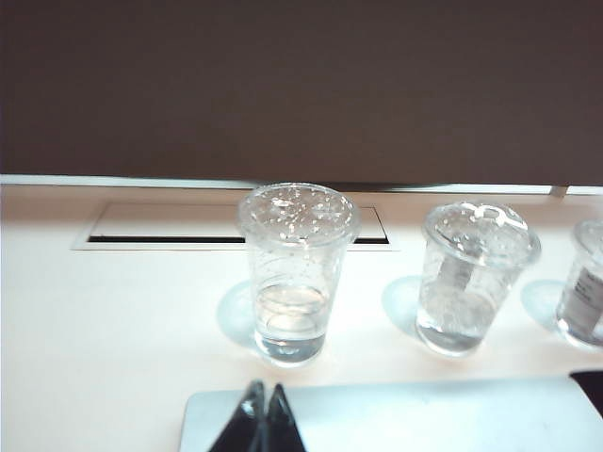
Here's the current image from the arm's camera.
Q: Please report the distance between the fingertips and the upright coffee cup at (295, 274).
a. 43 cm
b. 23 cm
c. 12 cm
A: b
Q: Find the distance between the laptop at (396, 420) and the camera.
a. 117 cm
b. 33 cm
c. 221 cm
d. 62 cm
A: b
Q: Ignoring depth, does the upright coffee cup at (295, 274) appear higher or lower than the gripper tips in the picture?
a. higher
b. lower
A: a
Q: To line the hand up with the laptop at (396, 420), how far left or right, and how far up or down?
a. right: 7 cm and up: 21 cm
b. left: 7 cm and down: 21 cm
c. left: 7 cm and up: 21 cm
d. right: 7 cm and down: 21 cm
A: d
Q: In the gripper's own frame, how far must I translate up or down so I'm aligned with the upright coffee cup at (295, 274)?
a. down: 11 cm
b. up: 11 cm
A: a
